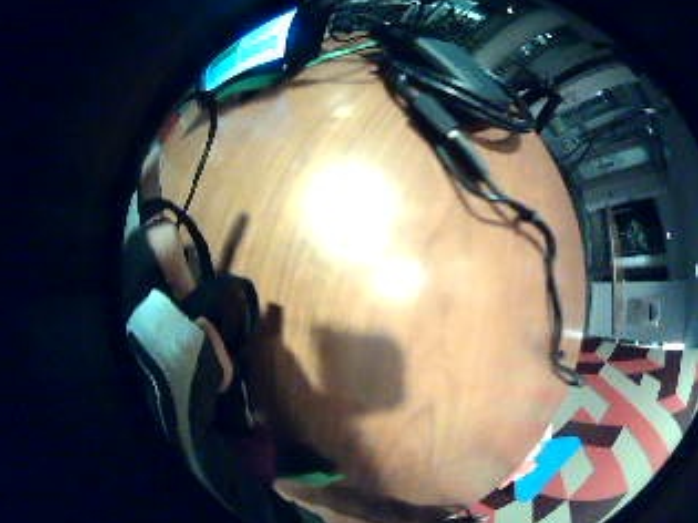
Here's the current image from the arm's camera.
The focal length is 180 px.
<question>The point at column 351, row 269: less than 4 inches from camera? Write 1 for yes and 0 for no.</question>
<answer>1</answer>
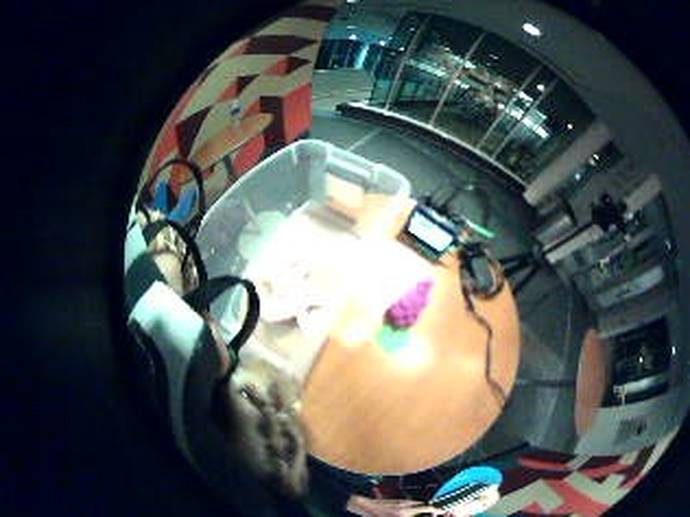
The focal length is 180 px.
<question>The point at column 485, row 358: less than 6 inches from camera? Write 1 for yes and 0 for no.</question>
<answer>0</answer>
